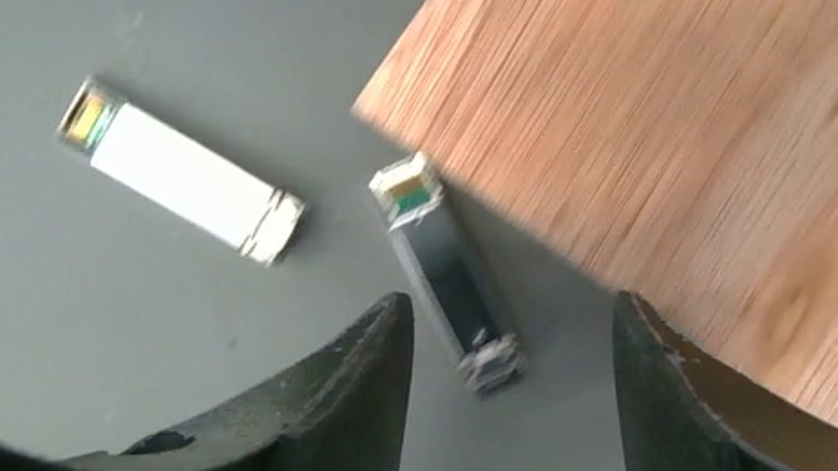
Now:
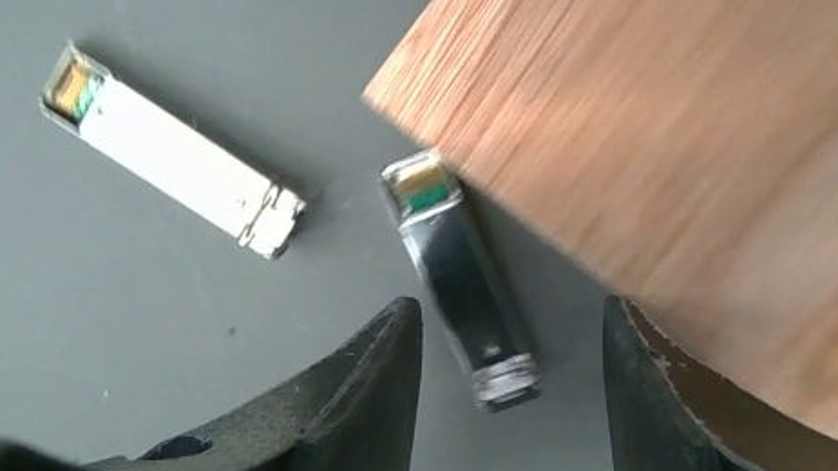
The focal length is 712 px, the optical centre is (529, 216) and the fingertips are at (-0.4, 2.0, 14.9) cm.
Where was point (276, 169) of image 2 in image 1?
[275, 181]
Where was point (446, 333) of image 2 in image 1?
[435, 327]
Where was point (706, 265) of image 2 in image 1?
[663, 242]
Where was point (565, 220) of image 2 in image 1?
[537, 207]
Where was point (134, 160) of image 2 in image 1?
[142, 183]
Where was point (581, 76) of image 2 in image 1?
[542, 80]
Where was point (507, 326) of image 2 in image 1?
[492, 313]
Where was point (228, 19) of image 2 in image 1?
[229, 51]
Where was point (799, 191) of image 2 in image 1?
[735, 170]
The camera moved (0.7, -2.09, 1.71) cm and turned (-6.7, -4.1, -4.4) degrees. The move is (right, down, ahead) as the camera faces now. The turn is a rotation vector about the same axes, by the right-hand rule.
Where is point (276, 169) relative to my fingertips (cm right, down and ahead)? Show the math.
Same point in image 1: (275, 181)
Lens distortion: small
Without the rotation = (275, 181) rotated by (6.7, 4.1, 4.4) degrees = (335, 81)
Parallax in y = 81 - 169 = -88 px
Pixels from centre = 81 - 216 = -135 px
Depth = (focal length * move down - pixels from centre * move ahead) / parallax = (712 * (-2.09) - (-135) * 1.71) / (-88) = (-1488.08 - (-230.85)) / (-88) = -1257.23 / (-88) = 14.3 cm
Right of the camera = (x - centre x) * depth / focal length = (276 - 529) * 14.3 / 712 = -5.1 cm
Down from the camera = (y - centre y) * depth / focal length = (169 - 216) * 14.3 / 712 = -0.9 cm
From the fingertips = (right, down, depth) - fingertips = (-5.1, -0.9, 14.3) - (-0.4, 2.0, 14.9) = (-4.7, -2.9, -0.6) cm
Would the fingertips close on that exact spot? no
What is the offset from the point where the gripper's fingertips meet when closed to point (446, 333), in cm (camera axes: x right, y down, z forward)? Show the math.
Same point in image 1: (435, 327)
Lens distortion: small
Without the rotation = (435, 327) rotated by (6.7, 4.1, 4.4) degrees = (482, 237)
Parallax in y = 237 - 333 = -96 px
Pixels from centre = 237 - 216 = 21 px
Depth = (focal length * move down - pixels from centre * move ahead) / parallax = (712 * (-2.09) - 21 * 1.71) / (-96) = (-1488.08 - 35.91) / (-96) = -1523.99 / (-96) = 15.9 cm
Right of the camera = (x - centre x) * depth / focal length = (446 - 529) * 15.9 / 712 = -1.9 cm
Down from the camera = (y - centre y) * depth / focal length = (333 - 216) * 15.9 / 712 = 2.6 cm
From the fingertips = (right, down, depth) - fingertips = (-1.9, 2.6, 15.9) - (-0.4, 2.0, 14.9) = (-1.5, 0.6, 1.0) cm
Would the fingertips close on that exact spot? maybe
